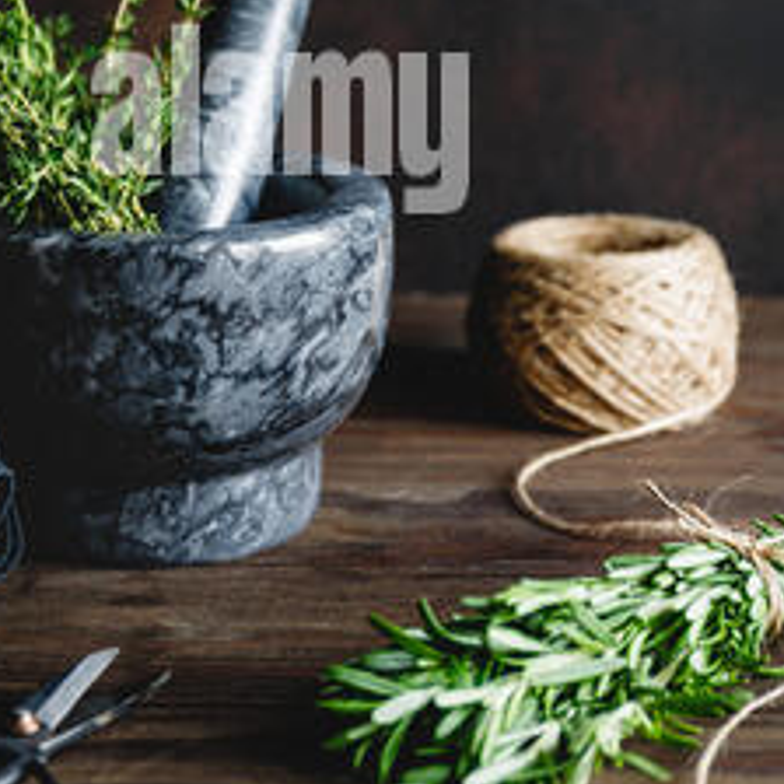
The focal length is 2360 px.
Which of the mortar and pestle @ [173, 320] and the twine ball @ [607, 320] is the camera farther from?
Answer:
twine ball
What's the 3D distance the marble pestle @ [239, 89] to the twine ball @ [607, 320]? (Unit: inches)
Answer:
5.3
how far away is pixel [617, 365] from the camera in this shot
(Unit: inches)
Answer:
28.0
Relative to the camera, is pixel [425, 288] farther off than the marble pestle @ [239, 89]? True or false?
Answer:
true
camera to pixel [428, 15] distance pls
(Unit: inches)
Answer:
35.0
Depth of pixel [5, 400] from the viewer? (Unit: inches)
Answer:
24.0
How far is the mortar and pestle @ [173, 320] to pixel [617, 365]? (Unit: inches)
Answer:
6.7
